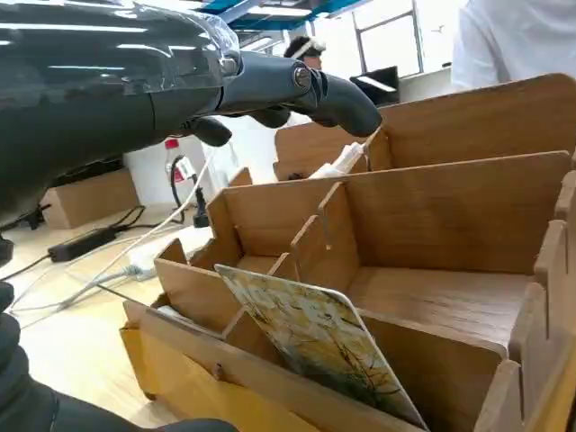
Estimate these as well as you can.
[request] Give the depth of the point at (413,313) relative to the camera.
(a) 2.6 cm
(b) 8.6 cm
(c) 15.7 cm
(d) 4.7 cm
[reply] (c)
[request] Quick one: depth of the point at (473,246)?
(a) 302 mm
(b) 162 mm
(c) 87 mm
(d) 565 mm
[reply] (b)
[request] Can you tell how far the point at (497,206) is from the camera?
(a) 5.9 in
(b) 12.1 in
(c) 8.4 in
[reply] (a)
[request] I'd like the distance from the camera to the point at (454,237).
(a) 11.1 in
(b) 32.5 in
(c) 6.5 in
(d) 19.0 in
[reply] (c)
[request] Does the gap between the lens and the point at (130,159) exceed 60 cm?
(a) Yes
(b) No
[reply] (a)
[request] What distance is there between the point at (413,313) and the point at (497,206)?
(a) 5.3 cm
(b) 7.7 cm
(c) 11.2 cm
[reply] (a)
